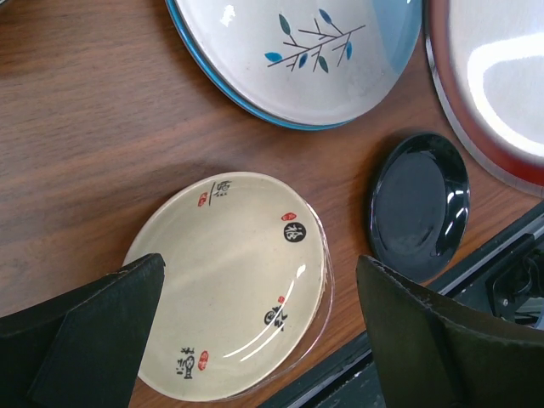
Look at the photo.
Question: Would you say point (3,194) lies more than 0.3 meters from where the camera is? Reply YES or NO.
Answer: NO

